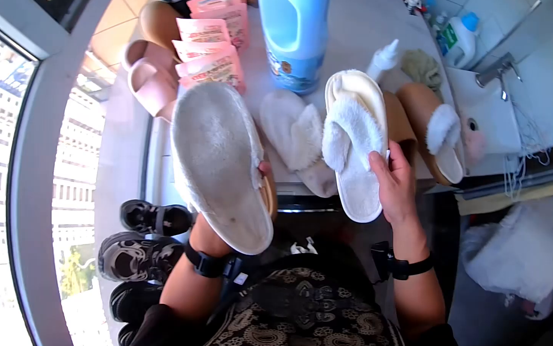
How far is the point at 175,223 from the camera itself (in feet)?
1.695

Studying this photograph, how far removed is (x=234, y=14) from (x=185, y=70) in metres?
0.155

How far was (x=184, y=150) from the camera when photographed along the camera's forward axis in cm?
25.8

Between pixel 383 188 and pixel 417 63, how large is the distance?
39.0cm

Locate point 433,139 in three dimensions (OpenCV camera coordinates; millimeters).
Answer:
(311, -62, 382)

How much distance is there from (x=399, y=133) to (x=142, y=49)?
2.021 ft

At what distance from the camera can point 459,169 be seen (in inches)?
16.25

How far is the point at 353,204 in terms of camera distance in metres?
0.367

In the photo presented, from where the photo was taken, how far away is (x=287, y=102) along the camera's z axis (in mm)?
454

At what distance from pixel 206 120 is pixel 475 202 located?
4.858ft

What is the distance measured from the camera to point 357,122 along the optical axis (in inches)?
12.34

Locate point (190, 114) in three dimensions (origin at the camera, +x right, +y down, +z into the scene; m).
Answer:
(-0.107, -0.072, 0.269)

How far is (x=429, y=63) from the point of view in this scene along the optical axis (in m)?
0.443

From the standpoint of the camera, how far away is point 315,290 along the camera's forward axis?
0.329 m

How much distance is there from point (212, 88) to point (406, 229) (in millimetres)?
336

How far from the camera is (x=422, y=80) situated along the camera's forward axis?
45.5 cm

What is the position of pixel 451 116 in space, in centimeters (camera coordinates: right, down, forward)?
(35.5, -10.9, 36.4)

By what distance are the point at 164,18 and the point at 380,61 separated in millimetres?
561
